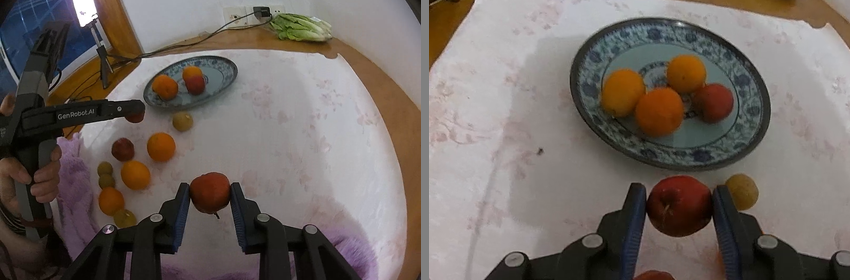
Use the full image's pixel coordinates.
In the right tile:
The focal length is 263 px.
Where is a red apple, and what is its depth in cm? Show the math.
Pixel: (712, 102)
Edge pixels: (696, 111), (732, 93)
Apparent size = sqrt((732 - 696)^2 + (111 - 93)^2) = 40 px
Real size: about 3.3 cm
Depth = focal length * real size / apparent size = 263 * 3.3 / 40 = 21.7 cm
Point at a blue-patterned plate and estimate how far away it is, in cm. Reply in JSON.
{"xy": [730, 150], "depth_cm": 19.7}
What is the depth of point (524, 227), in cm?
13.8
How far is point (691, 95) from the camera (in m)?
0.217
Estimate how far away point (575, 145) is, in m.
0.181
